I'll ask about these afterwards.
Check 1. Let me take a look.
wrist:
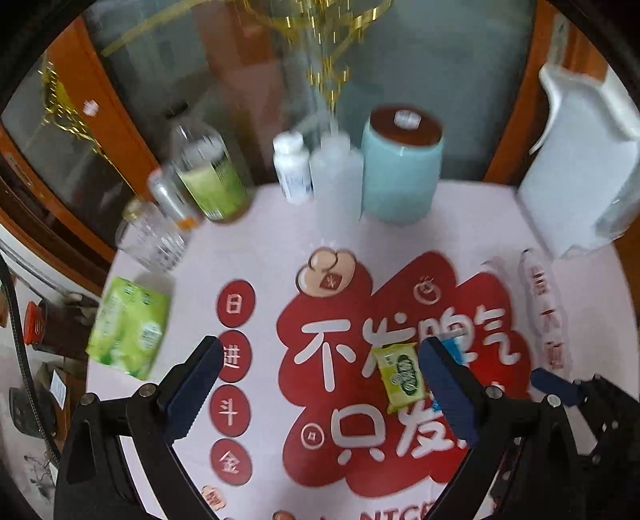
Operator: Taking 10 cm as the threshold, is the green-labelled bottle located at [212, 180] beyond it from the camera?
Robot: Yes
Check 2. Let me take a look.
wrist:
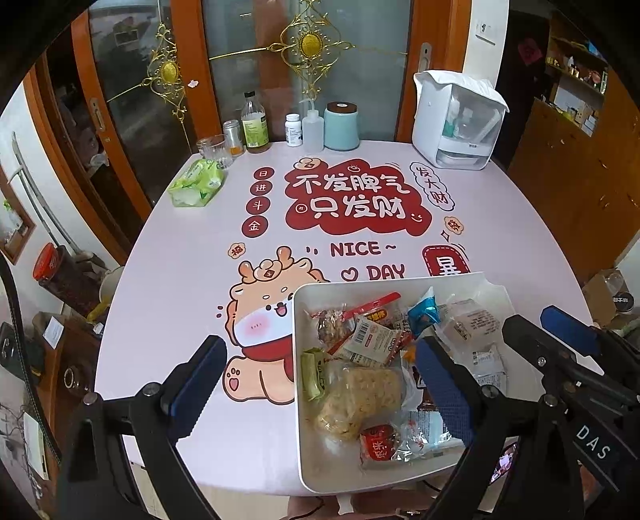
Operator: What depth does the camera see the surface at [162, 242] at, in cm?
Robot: 46.2 cm
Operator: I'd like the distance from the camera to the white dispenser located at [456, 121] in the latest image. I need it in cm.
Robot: 51.8 cm
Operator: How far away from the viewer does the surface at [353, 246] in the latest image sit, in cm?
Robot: 44.8 cm
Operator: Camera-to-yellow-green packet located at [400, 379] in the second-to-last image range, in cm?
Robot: 21.7 cm
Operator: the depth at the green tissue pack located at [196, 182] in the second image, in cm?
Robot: 51.8 cm
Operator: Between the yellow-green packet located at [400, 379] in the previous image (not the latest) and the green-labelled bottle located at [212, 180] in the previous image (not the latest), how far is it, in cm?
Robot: 30.0 cm
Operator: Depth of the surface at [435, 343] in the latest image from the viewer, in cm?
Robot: 10.0 cm
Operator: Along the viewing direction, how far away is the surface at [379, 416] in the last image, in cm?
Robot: 24.7 cm
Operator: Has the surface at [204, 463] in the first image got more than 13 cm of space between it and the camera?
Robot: Yes
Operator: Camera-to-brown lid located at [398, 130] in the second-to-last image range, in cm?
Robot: 21.5 cm
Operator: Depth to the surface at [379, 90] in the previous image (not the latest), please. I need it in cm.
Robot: 25.5 cm
